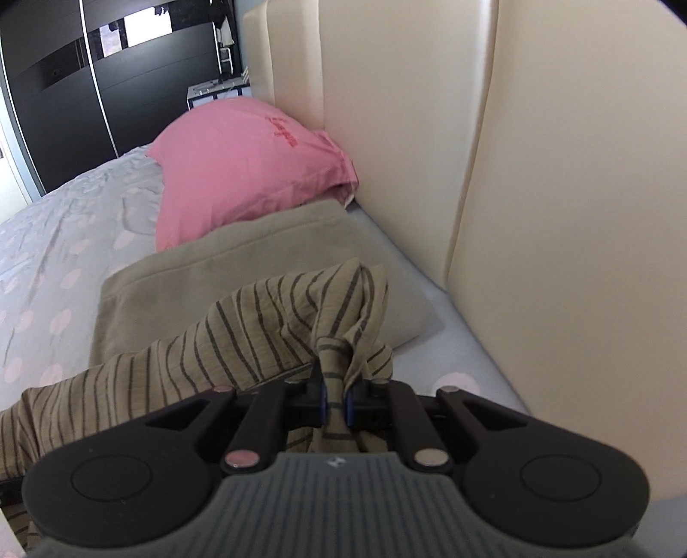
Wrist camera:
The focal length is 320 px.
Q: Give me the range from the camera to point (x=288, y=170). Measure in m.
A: About 0.615 m
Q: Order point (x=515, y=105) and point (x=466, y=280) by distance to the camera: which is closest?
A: Point (x=515, y=105)
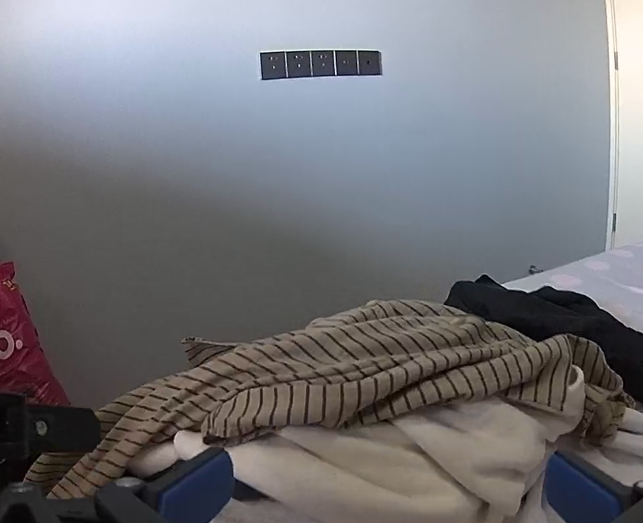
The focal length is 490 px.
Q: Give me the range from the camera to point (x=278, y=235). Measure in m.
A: About 1.516 m
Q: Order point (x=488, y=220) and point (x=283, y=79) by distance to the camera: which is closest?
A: Point (x=283, y=79)
